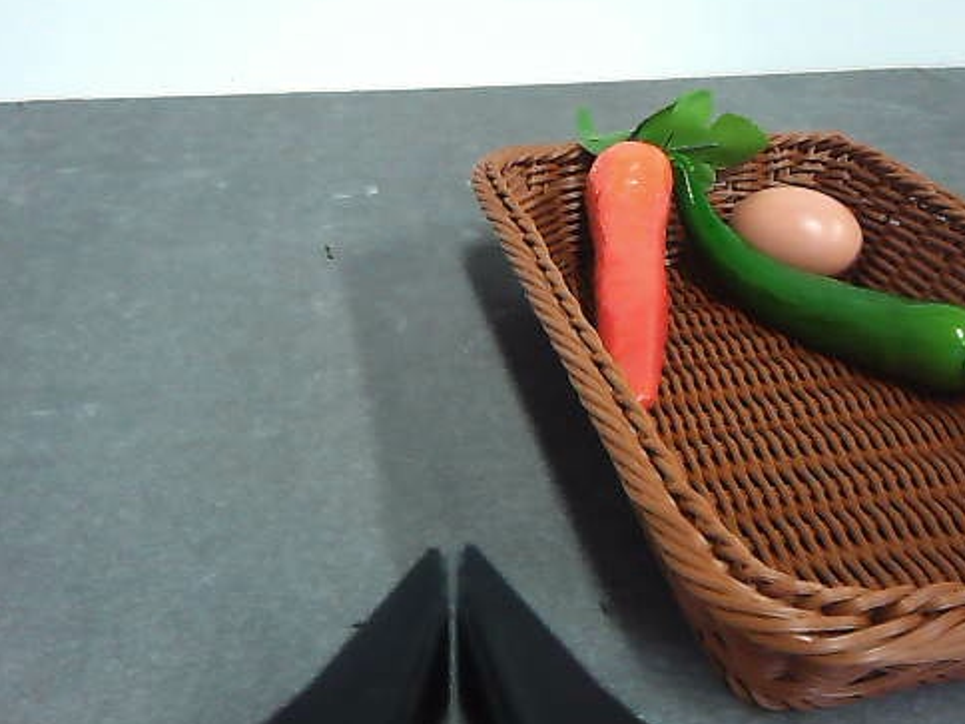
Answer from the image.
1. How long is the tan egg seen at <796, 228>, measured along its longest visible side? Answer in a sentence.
I'd say 2.3 inches.
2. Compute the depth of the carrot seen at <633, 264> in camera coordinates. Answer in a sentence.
I'd say 14.4 inches.
